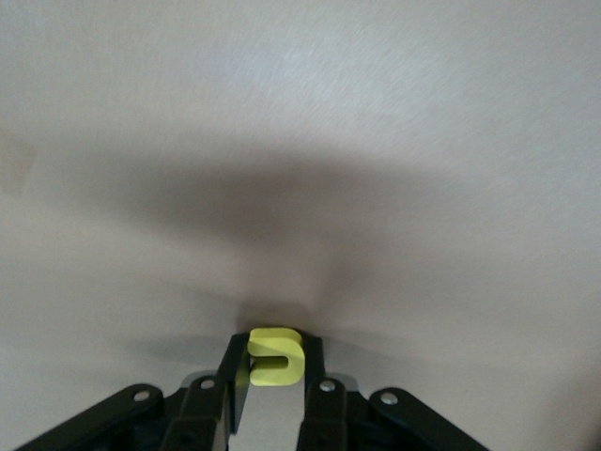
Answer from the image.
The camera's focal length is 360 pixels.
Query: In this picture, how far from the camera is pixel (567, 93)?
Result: 13.5 cm
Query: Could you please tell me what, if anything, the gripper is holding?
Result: The gripper is holding a yellow piece shaped like the letter S.
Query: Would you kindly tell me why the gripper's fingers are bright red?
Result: They're actually black.
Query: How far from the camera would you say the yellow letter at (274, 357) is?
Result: 15.5 cm
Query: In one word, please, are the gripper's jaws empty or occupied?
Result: Occupied.
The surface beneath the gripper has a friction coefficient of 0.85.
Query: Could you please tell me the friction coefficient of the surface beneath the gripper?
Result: The surface's friction coefficient is 0.85.
